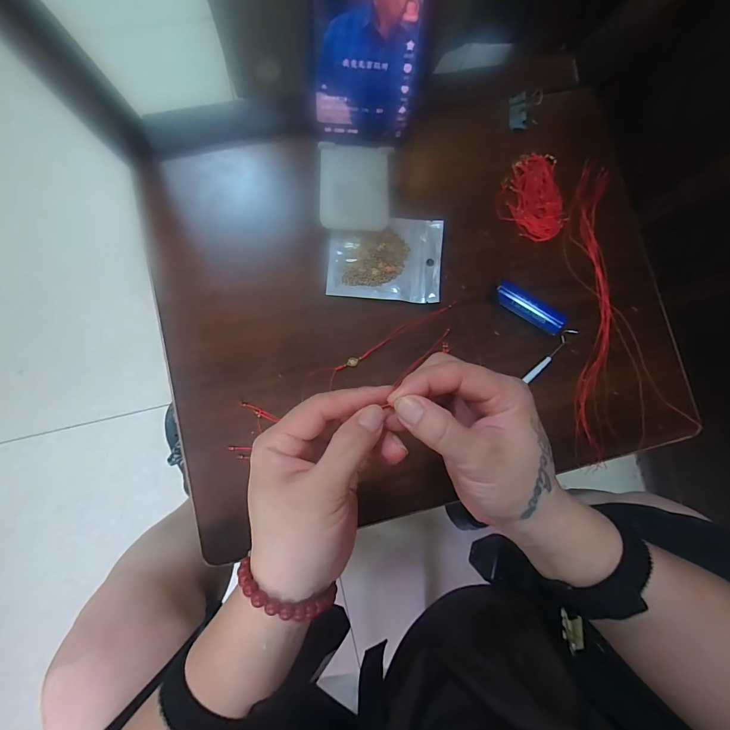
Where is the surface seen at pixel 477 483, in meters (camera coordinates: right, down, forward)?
(0.064, 0.067, 0.213)

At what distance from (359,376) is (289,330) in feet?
0.258

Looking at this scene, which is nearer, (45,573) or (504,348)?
(504,348)

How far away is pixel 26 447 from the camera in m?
0.700

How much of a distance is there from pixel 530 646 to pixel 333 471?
1.012 feet

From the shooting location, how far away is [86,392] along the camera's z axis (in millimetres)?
717

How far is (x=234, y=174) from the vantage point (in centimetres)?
36.3

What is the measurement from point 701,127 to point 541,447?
0.581 metres

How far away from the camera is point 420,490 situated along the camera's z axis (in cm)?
34.7

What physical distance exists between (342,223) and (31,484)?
2.540 ft

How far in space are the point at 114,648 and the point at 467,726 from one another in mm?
315

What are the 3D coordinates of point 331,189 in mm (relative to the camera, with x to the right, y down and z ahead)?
(-32, -169, 360)

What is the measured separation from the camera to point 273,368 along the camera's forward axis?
0.347 meters

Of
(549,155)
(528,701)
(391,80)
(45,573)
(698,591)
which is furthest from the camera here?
(45,573)

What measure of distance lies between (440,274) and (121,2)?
648mm

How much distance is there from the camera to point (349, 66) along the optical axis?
27.5 centimetres

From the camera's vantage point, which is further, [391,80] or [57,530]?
[57,530]

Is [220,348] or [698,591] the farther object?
[220,348]

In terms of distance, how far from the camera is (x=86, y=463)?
71.0cm

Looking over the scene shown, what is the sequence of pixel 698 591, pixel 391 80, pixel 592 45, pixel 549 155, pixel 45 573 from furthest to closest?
pixel 45 573, pixel 592 45, pixel 549 155, pixel 391 80, pixel 698 591

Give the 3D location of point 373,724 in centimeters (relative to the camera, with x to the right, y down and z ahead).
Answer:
(0.8, 34.7, 36.2)

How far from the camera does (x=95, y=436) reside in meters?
0.715

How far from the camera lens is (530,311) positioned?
1.172 feet
